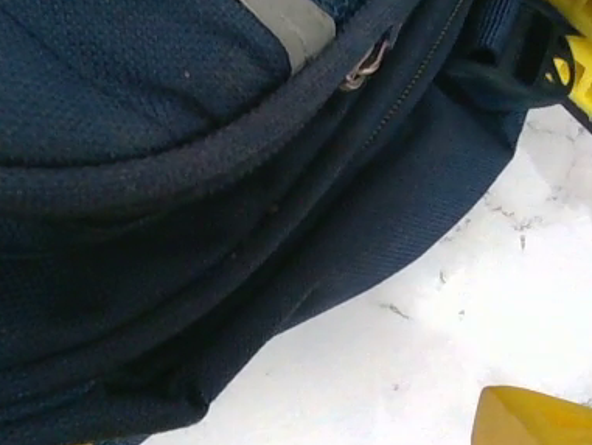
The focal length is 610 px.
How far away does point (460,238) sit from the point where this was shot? approx. 21.1cm
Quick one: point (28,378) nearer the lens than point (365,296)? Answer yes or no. yes
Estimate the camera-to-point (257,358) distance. approx. 16.0cm
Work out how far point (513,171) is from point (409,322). approx. 8.1cm
